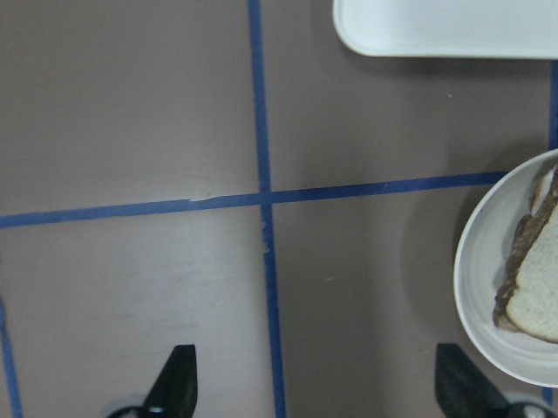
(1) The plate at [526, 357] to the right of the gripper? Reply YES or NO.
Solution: YES.
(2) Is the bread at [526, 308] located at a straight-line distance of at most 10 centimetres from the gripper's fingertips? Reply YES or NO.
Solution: NO.
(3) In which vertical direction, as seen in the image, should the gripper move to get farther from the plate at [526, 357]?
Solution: Up.
